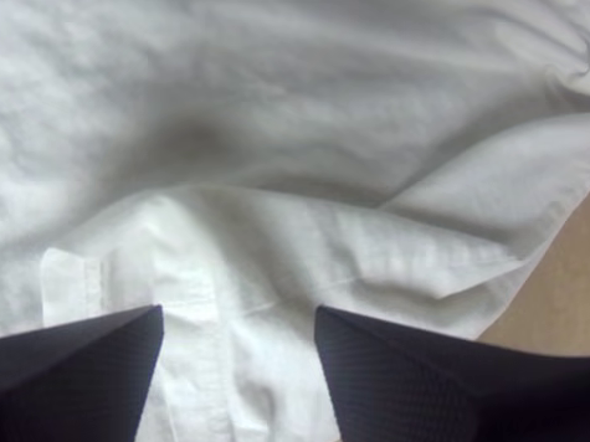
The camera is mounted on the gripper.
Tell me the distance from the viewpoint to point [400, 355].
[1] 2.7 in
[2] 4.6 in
1
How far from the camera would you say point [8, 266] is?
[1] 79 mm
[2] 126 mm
2
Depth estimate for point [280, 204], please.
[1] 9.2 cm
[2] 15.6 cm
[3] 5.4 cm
2
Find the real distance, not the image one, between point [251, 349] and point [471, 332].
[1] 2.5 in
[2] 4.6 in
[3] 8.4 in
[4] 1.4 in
2
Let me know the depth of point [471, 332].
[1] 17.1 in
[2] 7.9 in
2
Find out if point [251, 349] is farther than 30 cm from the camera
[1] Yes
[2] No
2
